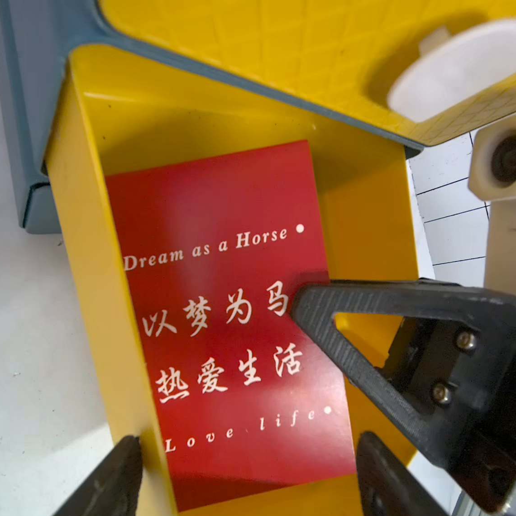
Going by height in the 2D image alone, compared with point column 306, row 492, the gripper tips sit higher.
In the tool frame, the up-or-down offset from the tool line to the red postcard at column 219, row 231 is 5 cm up.
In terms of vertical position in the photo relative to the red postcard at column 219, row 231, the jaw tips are further down.
